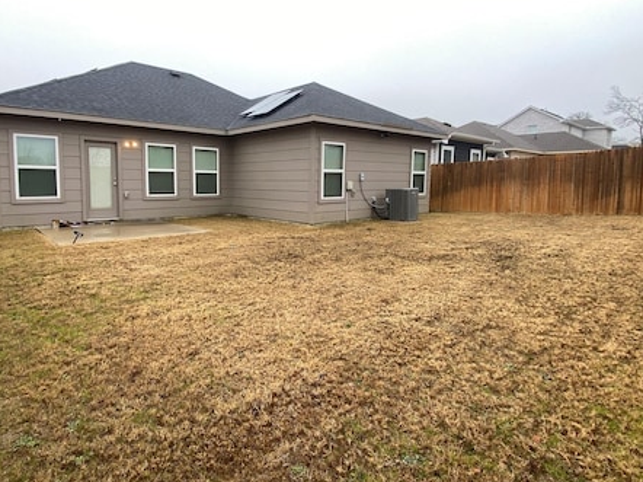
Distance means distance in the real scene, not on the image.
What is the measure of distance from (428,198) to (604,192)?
4.45 meters

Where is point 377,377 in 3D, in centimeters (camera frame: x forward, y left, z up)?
(255, -32, -84)

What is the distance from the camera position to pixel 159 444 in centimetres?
186

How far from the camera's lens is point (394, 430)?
6.87 feet

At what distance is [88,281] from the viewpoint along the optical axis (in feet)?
13.9

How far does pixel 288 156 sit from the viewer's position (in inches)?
369

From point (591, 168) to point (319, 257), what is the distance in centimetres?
880

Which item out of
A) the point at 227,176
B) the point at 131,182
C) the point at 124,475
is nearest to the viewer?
the point at 124,475

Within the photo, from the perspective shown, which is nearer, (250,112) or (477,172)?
(250,112)

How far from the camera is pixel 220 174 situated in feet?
35.8

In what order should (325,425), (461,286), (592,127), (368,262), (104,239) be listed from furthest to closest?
(592,127), (104,239), (368,262), (461,286), (325,425)

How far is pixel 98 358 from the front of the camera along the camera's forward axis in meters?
2.59

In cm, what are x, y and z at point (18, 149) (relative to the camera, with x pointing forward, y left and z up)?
(742, 650, 196)

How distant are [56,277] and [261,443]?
3.80m

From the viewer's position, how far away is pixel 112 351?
8.84 ft

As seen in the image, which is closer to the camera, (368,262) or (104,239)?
(368,262)

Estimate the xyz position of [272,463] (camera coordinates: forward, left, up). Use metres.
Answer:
(1.83, 0.24, -1.00)

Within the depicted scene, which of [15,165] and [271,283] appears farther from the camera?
[15,165]

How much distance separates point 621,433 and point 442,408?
83cm

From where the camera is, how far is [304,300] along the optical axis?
390cm

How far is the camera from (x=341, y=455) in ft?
6.27

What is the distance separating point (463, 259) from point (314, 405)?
4024 millimetres

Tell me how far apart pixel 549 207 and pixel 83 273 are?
11.8 metres
